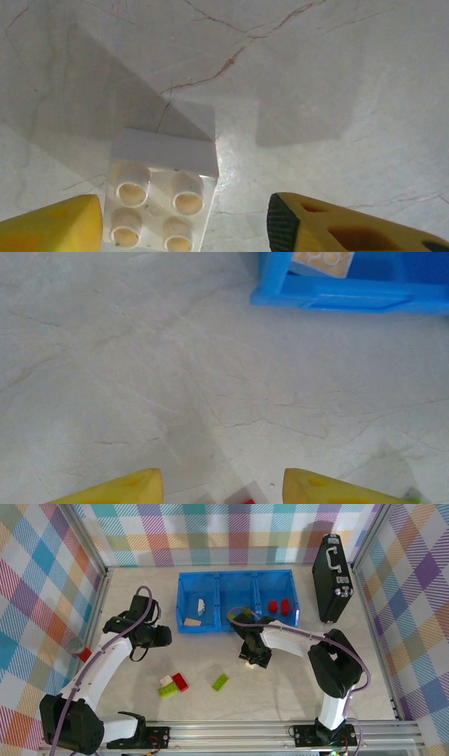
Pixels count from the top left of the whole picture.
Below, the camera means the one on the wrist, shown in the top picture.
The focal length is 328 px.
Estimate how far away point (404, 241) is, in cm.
6.3
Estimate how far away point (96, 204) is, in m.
0.088
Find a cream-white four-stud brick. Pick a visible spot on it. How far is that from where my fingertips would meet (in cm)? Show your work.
Where the fingertips would meet: pixel (185, 211), depth ≈ 9.3 cm
Cream-white four-stud brick: pixel (159, 195), depth ≈ 9.4 cm
Ahead = object depth − fingertip depth = 9.4 − 9.3 = 0.1 cm
Right of the fingertips ≈ -0.7 cm
Down from the fingertips ≈ -0.4 cm
Distance = √(ahead² + right² + down²) = √(0.1² + (-0.7)² + (-0.4)²) = 0.8 cm
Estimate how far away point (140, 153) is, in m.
0.096
